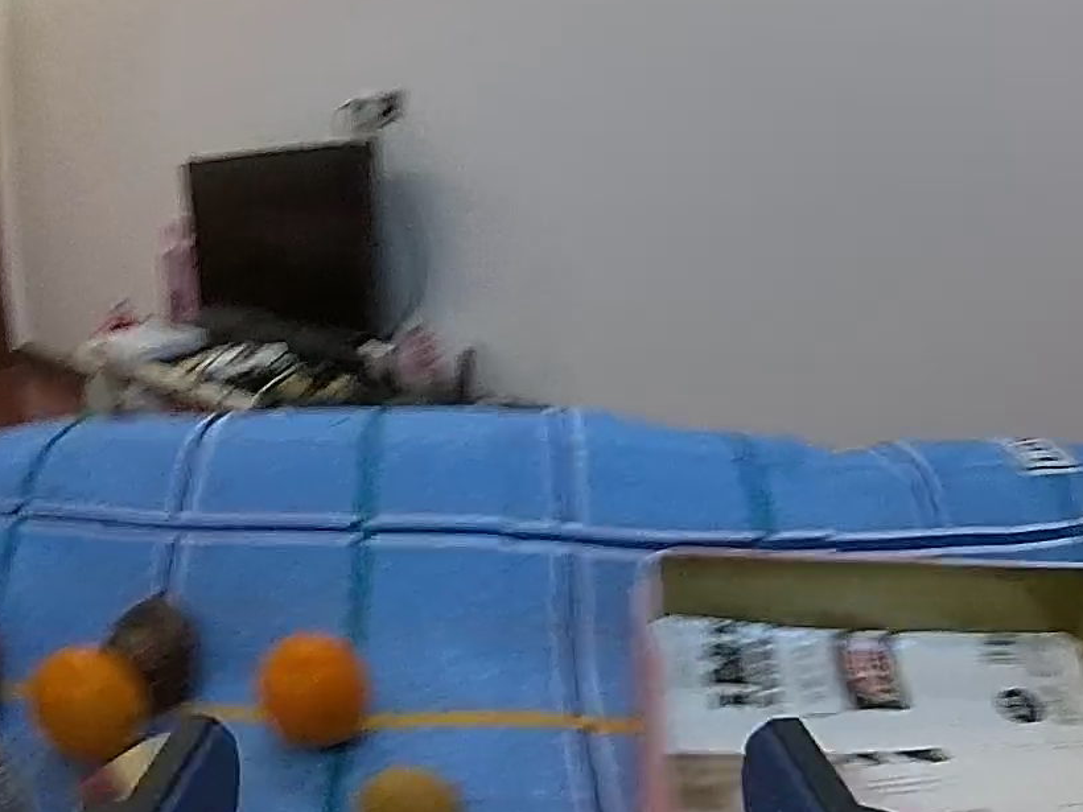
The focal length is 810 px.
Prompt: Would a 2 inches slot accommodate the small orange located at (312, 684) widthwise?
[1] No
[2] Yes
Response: 2

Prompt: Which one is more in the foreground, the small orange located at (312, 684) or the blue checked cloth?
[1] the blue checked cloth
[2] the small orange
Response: 2

